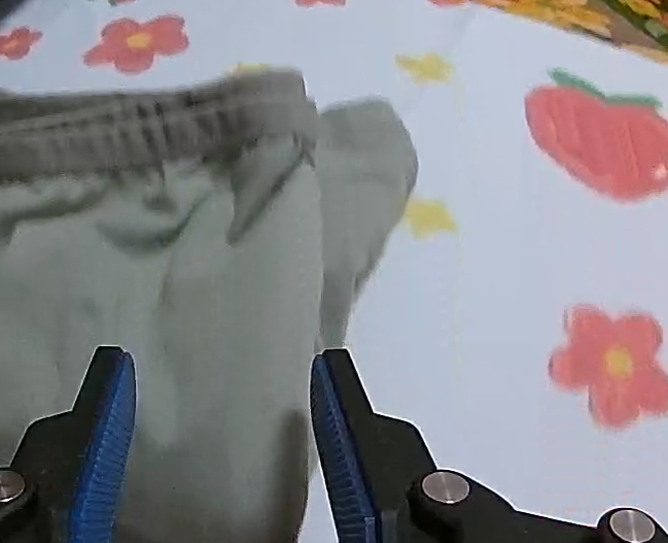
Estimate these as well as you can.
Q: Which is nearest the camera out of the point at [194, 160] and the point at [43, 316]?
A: The point at [43, 316]
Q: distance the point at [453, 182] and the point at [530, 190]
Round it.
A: Approx. 3 centimetres
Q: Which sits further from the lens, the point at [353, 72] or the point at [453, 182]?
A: The point at [353, 72]
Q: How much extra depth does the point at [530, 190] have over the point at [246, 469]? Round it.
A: Approx. 8 centimetres
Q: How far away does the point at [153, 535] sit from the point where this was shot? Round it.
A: Approx. 13 centimetres
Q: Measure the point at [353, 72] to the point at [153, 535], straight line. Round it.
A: Approx. 19 centimetres
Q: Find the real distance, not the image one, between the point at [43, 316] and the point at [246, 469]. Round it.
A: Approx. 7 centimetres
